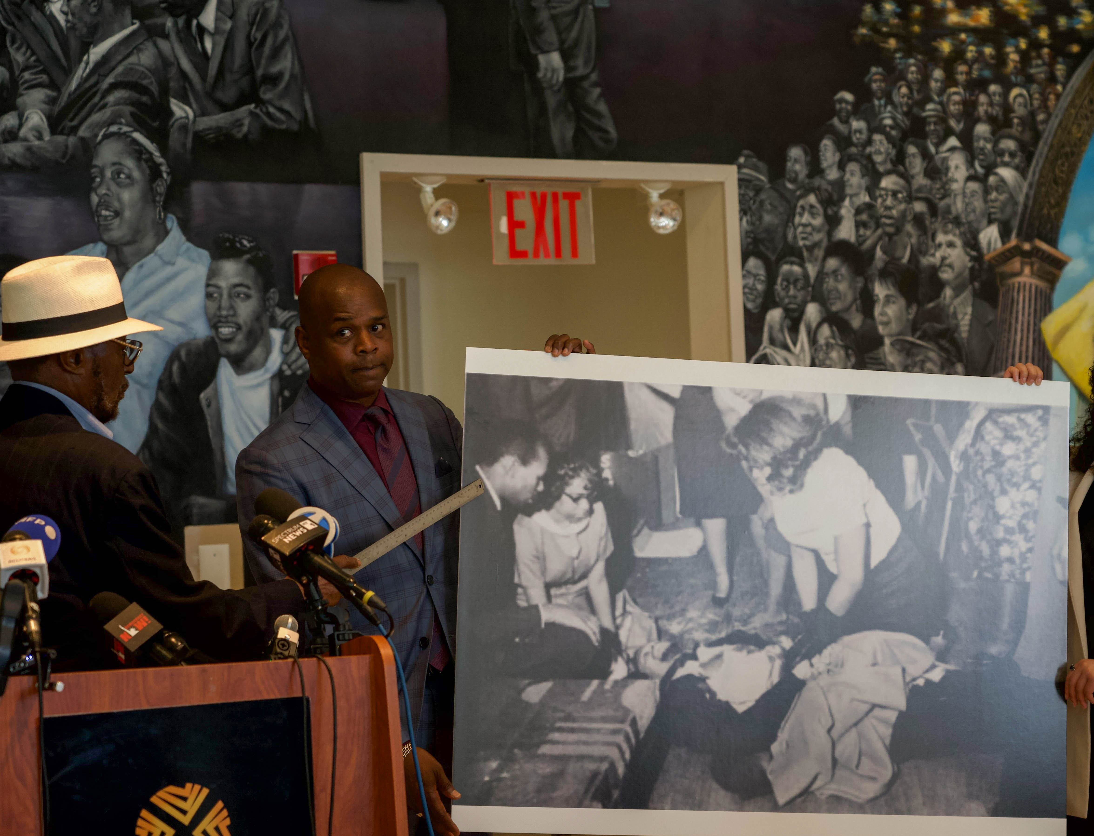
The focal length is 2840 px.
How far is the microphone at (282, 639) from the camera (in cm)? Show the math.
Edges: (287, 614), (283, 659)
Physical span across the line of sight ≈ 8.8 cm
Span in pixels = √((287 - 283)² + (659 - 614)²) = 45 px
Depth = focal length · physical span / span in pixels = 2840 · 8.8 / 45 = 555.4 cm
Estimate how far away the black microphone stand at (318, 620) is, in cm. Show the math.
Edges: (315, 576), (321, 655)
Physical span across the line of sight ≈ 15.4 cm
Span in pixels = √((321 - 315)² + (655 - 576)²) = 79 px
Depth = focal length · physical span / span in pixels = 2840 · 15.4 / 79 = 553.6 cm
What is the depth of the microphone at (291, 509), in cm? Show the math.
Edges: (258, 494), (336, 539)
Physical span across the line of sight ≈ 17.5 cm
Span in pixels = √((336 - 258)² + (539 - 494)²) = 90 px
Depth = focal length · physical span / span in pixels = 2840 · 17.5 / 90 = 552.2 cm
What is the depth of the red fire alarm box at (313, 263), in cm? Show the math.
Edges: (297, 250), (297, 299)
Physical span across the line of sight ≈ 11.9 cm
Span in pixels = 299 - 250 = 49 px
Depth = focal length · physical span / span in pixels = 2840 · 11.9 / 49 = 689.7 cm
